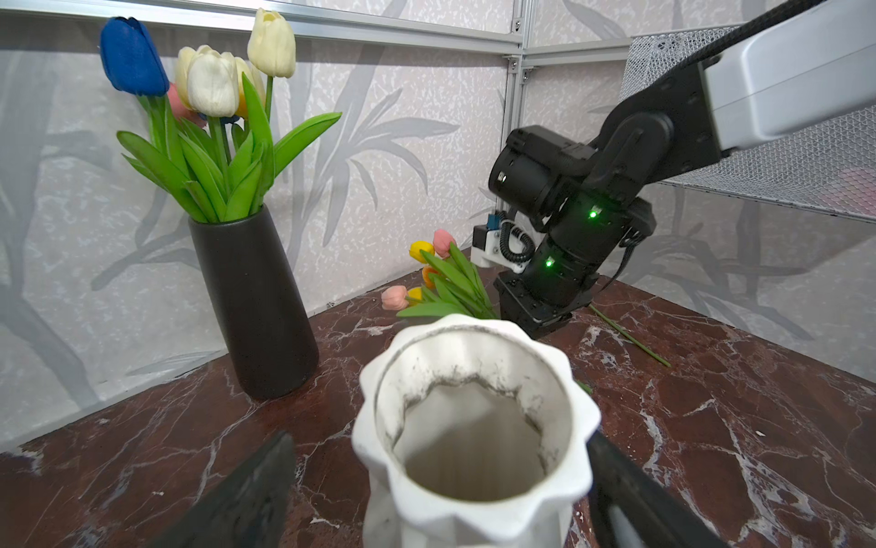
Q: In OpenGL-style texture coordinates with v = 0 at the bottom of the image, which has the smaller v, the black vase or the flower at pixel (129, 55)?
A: the black vase
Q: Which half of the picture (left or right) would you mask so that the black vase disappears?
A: left
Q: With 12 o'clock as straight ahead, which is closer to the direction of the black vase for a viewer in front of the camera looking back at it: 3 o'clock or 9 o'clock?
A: 3 o'clock
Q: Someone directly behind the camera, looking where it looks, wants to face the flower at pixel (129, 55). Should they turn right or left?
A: left
